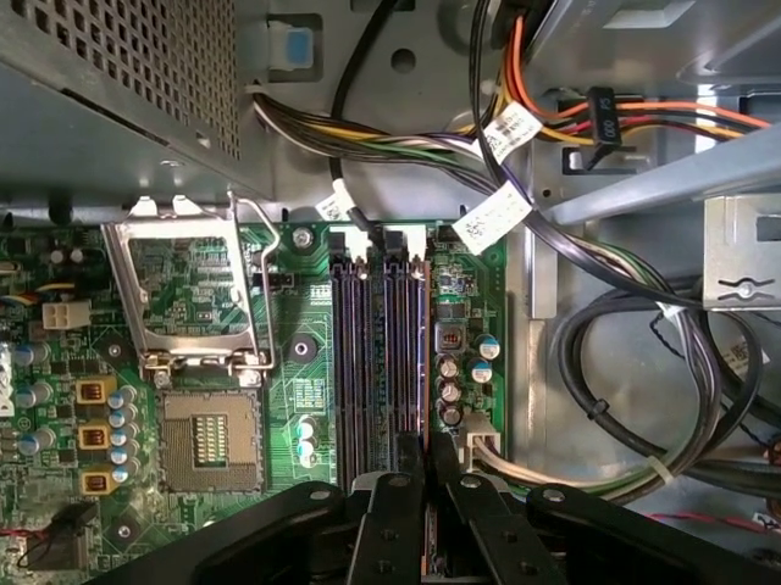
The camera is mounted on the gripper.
Can the hand, opened 2 centimetres, get around the CPU socket?
no
Which one is closer to the lens, the power supply or the ram, in this image?
the power supply
